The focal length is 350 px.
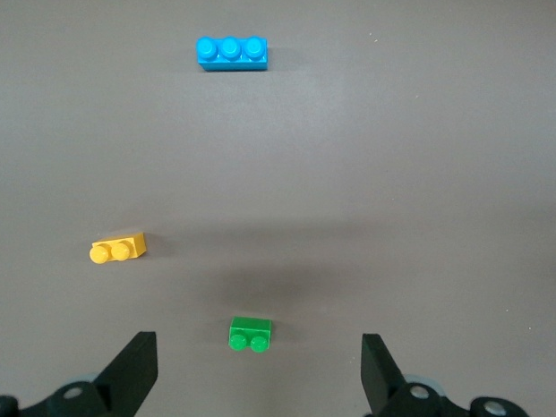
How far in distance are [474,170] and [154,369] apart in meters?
0.538

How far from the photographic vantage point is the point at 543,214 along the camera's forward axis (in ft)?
1.787

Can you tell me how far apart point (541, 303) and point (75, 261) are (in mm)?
767

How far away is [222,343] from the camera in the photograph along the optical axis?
576 mm

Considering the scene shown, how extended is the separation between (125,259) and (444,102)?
20.80 inches

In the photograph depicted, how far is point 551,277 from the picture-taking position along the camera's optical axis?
56.2 centimetres

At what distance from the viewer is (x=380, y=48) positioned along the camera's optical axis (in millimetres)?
505

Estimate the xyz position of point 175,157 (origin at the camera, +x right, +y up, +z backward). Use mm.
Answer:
(-156, 77, -528)

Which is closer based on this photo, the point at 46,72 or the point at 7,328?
the point at 46,72

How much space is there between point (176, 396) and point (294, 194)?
0.402 m

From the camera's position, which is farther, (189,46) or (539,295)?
(539,295)

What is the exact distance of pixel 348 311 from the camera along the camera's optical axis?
569 mm

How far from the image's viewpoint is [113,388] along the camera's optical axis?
0.380 ft

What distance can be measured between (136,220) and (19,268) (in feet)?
0.677

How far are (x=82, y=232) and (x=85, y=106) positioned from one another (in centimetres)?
19.3

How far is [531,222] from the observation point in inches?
21.52

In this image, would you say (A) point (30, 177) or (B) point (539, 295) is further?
(B) point (539, 295)

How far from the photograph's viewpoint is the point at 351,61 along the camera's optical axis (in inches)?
19.99

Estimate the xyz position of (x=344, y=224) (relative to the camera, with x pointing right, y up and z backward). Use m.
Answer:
(0.105, -0.025, -0.546)

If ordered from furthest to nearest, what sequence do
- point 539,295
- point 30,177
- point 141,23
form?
point 539,295
point 30,177
point 141,23

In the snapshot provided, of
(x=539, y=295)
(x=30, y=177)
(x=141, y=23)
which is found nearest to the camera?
(x=141, y=23)

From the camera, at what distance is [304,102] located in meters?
0.517

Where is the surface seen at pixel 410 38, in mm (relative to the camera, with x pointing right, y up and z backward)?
(194, 250, -503)
